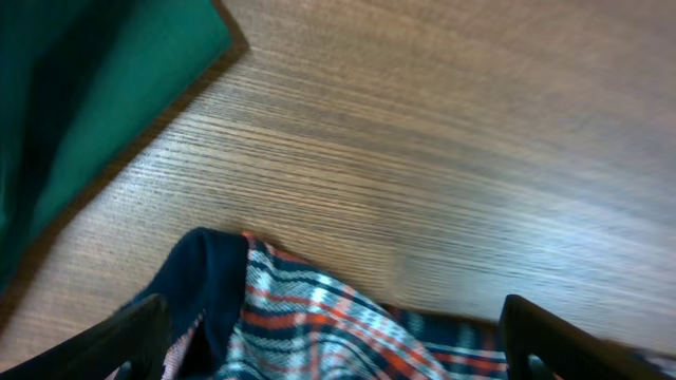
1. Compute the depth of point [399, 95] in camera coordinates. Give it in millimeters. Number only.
165
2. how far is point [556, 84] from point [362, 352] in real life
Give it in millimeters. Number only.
170
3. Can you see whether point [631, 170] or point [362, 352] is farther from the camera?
point [631, 170]
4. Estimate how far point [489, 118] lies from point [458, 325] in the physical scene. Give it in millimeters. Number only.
108
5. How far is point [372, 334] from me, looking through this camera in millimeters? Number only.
165
